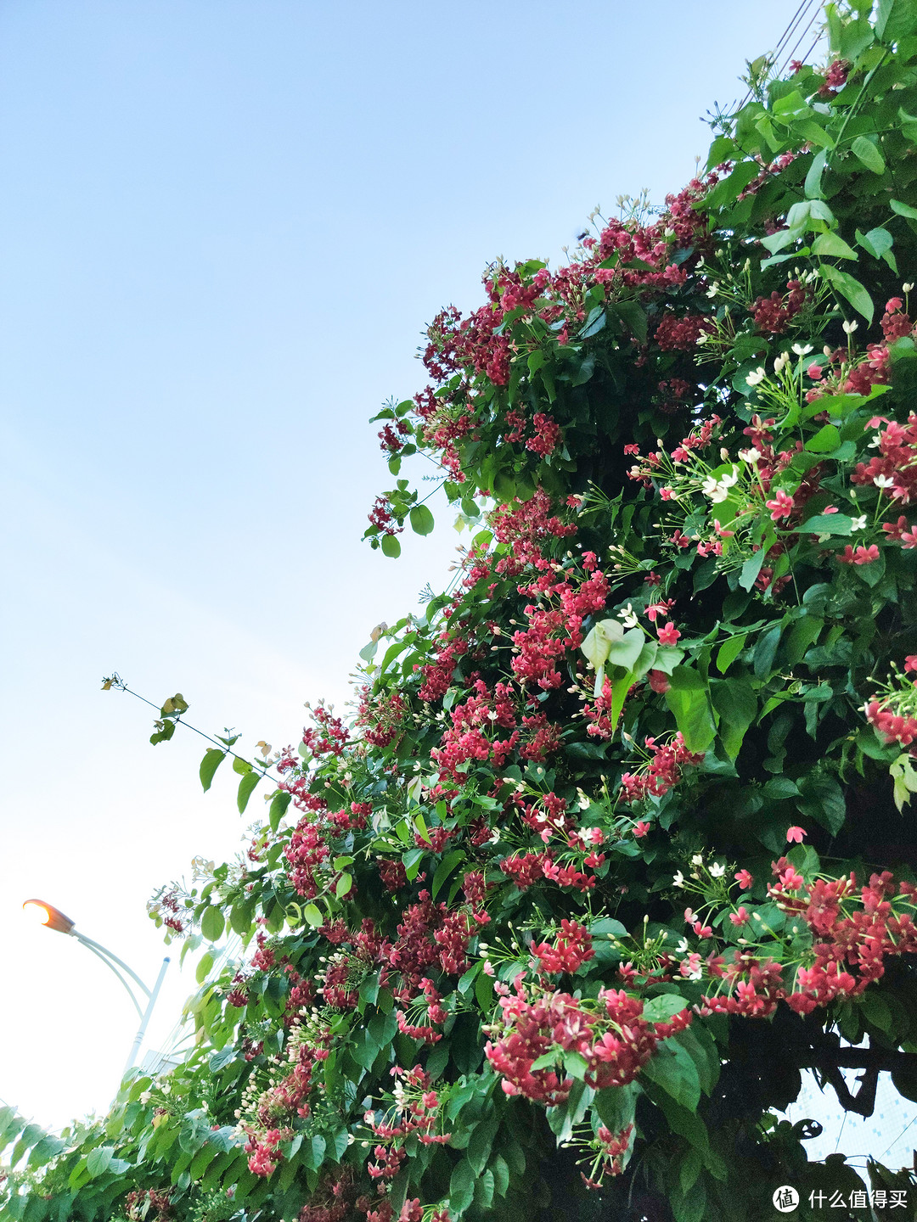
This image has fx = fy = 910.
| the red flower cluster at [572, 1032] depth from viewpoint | 0.88 m |
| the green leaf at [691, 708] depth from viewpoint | 0.97 m |
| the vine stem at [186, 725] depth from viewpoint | 1.59 m |
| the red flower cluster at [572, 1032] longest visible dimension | 0.20 m |
